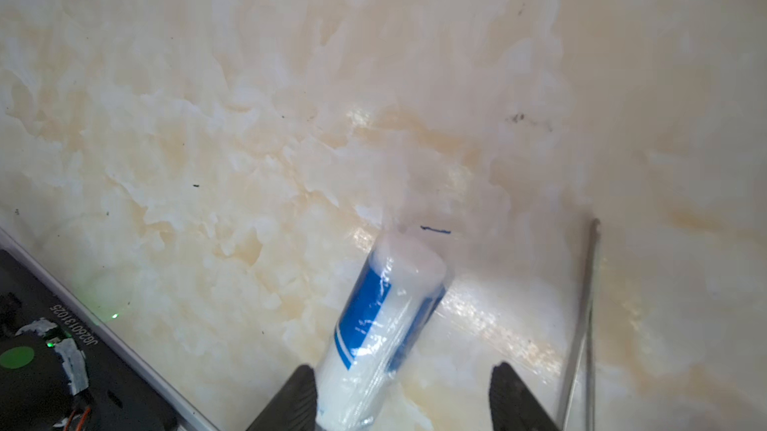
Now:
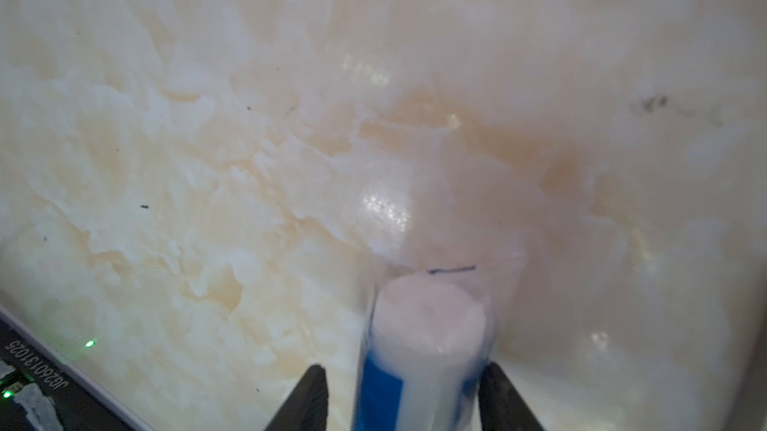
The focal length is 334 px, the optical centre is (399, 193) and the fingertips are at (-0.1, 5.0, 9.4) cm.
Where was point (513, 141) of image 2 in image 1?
[444, 139]
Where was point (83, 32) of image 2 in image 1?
[174, 64]
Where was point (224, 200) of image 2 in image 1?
[257, 179]
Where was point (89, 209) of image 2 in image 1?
[151, 188]
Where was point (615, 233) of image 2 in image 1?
[503, 195]
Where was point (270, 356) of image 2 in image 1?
[276, 301]
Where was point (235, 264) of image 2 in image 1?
[258, 227]
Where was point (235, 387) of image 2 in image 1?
[244, 332]
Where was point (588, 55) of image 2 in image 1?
[482, 91]
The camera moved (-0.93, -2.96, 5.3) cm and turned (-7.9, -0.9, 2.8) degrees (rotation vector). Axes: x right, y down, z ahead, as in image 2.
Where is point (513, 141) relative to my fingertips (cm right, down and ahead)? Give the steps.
In image 1: (444, 139)
Lens distortion: small
With the camera's turn undone = (444, 139) rotated by (7.9, 0.9, -2.8) degrees = (447, 88)
Parallax in x = 447 - 513 = -66 px
Pixels from centre = 447 - 399 = 48 px
Depth = (focal length · move right - pixels from centre · move ahead) / parallax = (334 · (-0.93) - 48 · 5.3) / (-66) = (-310.62 - 254.4) / (-66) = -565.02 / (-66) = 8.6 cm
Right of the camera = (x - centre x) · depth / focal length = (513 - 399) · 8.6 / 334 = 2.9 cm
Down from the camera = (y - centre y) · depth / focal length = (141 - 193) · 8.6 / 334 = -1.3 cm
Offset = (right, down, depth) - fingertips = (2.9, -1.3, 8.6) - (-0.1, 5.0, 9.4) = (3.0, -6.3, -0.8) cm
Between the fingers? no
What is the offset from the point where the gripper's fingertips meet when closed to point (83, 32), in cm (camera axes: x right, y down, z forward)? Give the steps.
In image 1: (174, 64)
Lens distortion: small
With the camera's turn undone = (174, 64) rotated by (7.9, 0.9, -2.8) degrees = (160, 22)
Parallax in x = 160 - 83 = 77 px
Pixels from centre = 160 - 399 = -239 px
Depth = (focal length · move right - pixels from centre · move ahead) / parallax = (334 · (-0.93) - (-239) · 5.3) / 77 = (-310.62 - (-1266.7)) / 77 = 956.08 / 77 = 12.4 cm
Right of the camera ≈ -11.8 cm
Down from the camera ≈ -5.7 cm
Offset = (right, down, depth) - fingertips = (-11.8, -5.7, 12.4) - (-0.1, 5.0, 9.4) = (-11.7, -10.7, 3.0) cm
Between the fingers? no
